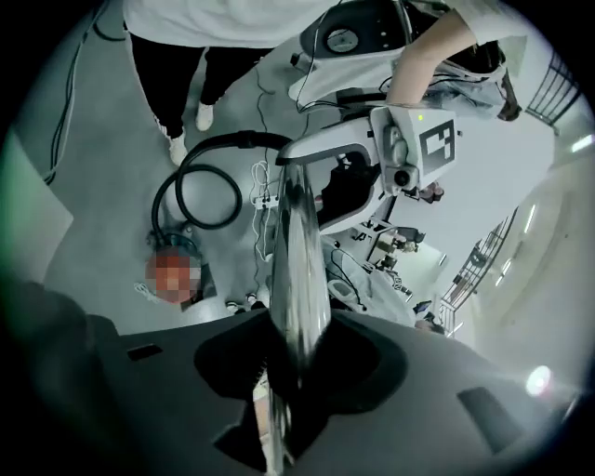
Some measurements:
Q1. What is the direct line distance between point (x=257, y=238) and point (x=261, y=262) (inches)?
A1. ~12.5 in

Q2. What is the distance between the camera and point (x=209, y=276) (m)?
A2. Point (x=209, y=276) sits about 0.936 m away.

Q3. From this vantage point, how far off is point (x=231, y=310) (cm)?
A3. Somewhere near 145.6 cm.

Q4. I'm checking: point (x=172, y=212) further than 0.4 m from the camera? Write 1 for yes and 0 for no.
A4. 1

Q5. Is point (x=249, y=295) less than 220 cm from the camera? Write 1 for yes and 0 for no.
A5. 1

